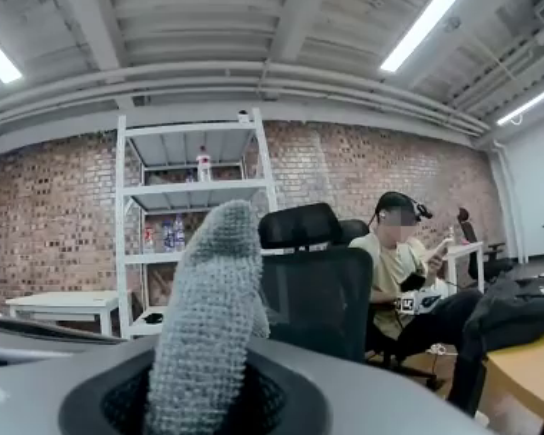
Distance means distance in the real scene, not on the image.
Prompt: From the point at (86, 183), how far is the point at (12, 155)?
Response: They're about 3.8ft apart.

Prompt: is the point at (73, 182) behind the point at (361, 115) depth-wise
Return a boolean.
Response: False

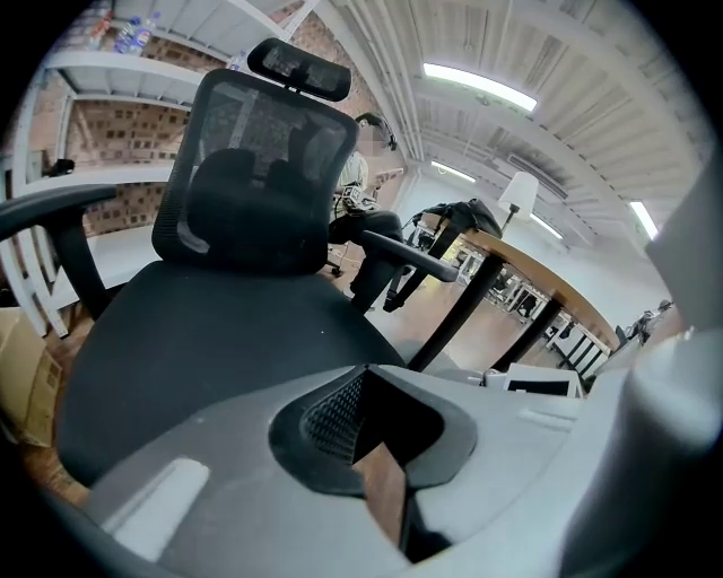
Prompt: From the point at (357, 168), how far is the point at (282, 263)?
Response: They're about 2.9ft apart.

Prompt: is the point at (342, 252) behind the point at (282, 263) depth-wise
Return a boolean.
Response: True

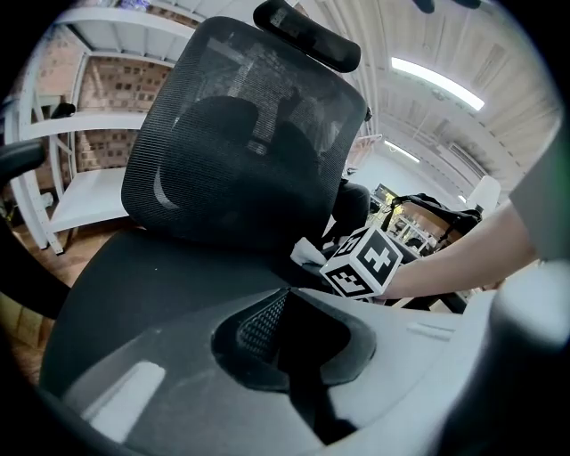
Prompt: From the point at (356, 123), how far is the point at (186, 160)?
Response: They're about 1.5ft apart.

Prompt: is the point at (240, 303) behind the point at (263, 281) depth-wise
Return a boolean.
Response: False

